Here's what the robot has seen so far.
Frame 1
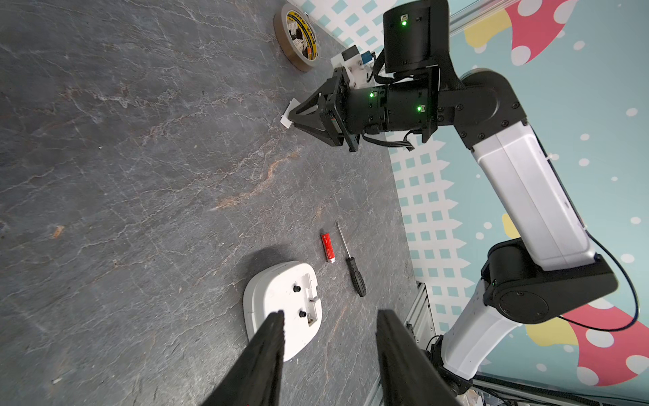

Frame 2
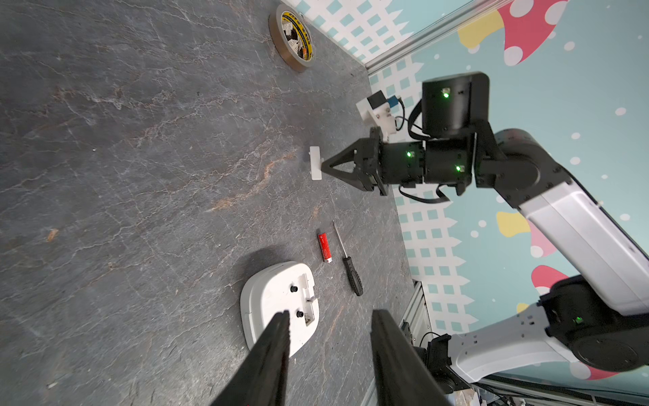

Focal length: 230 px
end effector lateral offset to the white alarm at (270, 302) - 2.4 inches left.
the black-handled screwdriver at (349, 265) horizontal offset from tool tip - 1.7 inches right.
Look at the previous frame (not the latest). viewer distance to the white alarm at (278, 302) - 9.8 inches.
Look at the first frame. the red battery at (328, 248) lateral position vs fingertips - 0.1 inches right.
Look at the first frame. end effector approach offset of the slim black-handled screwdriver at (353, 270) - 10.4 inches.
